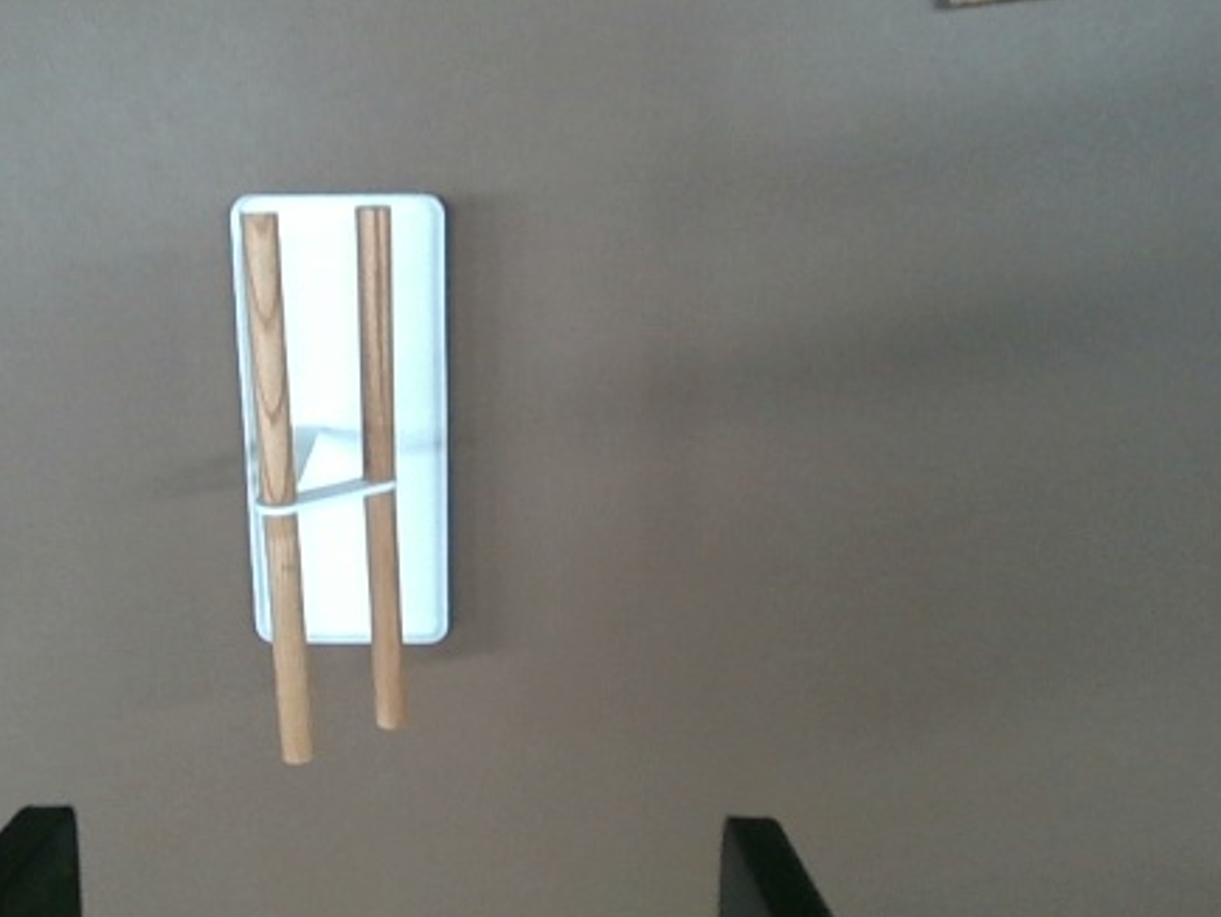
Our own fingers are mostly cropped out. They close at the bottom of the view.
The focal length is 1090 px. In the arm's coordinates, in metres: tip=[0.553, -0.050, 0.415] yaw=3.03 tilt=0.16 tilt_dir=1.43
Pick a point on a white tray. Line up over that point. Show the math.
White tray: pixel (420, 412)
Going straight down, the gripper lands at: (454, 390)
Gap right in the picture ≈ -0.018 m
Gap up in the picture ≈ -0.010 m
Picture right, in the arm's axes = (cos(yaw), sin(yaw)) = (cos(3.03), sin(3.03)) = (-0.994, 0.111)
Picture up, in the arm's axes = (-sin(yaw), cos(yaw)) = (-0.111, -0.994)
Move = gap right · picture right + gap up · picture up = -0.018 · (-0.994, 0.111) + (-0.010) · (-0.111, -0.994) = (0.019, 0.008) m
New position = tip + move = (0.553, -0.050) + (0.019, 0.008) = (0.572, -0.042) m
Length of the move = √(0.019² + 0.008²) = 0.021 m
Lined up already (within 0.02 m)? 0.021 ≥ 0.02, so no
